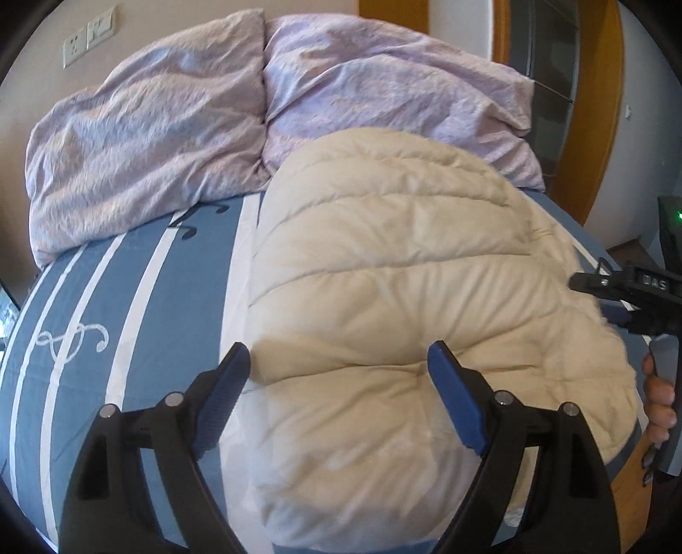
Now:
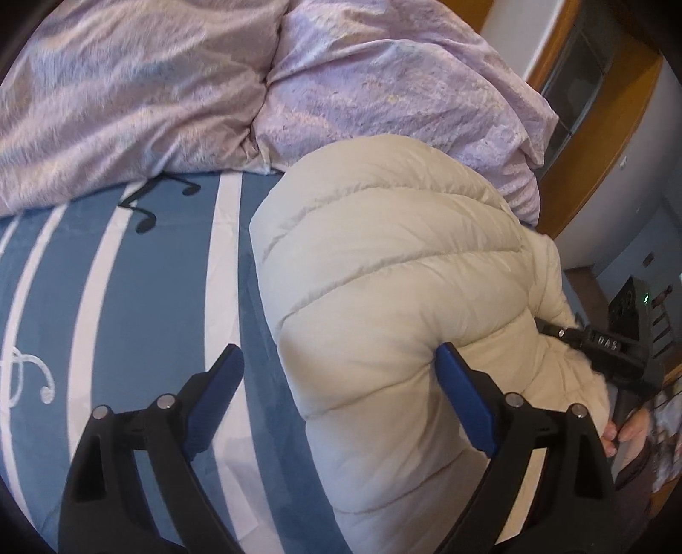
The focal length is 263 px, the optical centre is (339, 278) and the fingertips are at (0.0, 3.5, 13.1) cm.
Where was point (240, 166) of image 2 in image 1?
[257, 188]
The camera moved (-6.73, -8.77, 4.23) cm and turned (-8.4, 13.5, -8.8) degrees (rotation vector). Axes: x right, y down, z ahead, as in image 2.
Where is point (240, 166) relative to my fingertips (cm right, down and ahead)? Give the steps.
In image 1: (257, 188)
Lens distortion: large, but it has little effect on this depth
Corrected for the turn = (257, 188) rotated by (8.4, -13.5, 8.8) degrees = (195, 110)
Disparity in y = 110 - 166 = -56 px
Pixels from centre = 110 - 278 = -168 px
Depth = (focal length · move down - pixels from centre · move ahead) / disparity = (263 · (-8.77) - (-168) · 4.23) / (-56) = (-2306.51 - (-710.64)) / (-56) = -1595.87 / (-56) = 28.5 cm
Right of the camera ≈ -12.2 cm
Down from the camera ≈ -13.8 cm
From the fingertips = (right, down, depth) - fingertips = (-12.2, -13.8, 28.5) - (0.0, 3.5, 13.1) = (-12.2, -17.3, 15.4) cm
Between the fingers? no
